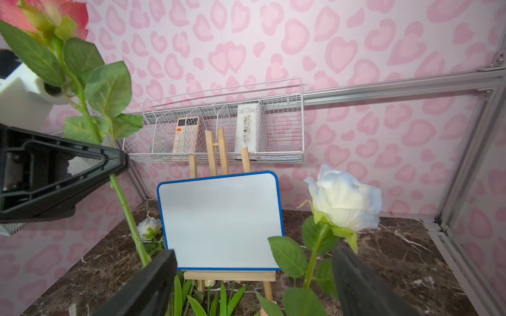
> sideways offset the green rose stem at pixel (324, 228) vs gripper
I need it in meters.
0.074 meters right
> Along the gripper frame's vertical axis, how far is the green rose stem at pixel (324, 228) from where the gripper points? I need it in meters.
0.054 meters down
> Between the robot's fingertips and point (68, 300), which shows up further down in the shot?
Point (68, 300)
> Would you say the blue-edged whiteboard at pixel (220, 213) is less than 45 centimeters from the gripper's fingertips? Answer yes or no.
Yes
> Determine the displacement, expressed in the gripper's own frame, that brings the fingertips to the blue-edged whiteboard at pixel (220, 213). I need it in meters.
0.074 meters left, 0.204 meters down, 0.254 meters forward
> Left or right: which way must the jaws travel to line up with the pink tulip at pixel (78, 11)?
Left
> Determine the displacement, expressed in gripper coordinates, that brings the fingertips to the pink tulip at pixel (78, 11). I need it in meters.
0.174 meters left, 0.132 meters up, 0.155 meters forward
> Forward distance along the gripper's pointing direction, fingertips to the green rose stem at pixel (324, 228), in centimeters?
7.2 centimeters
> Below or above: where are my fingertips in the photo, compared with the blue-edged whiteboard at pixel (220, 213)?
Below
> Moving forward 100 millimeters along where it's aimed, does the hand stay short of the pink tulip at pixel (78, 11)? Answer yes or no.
Yes
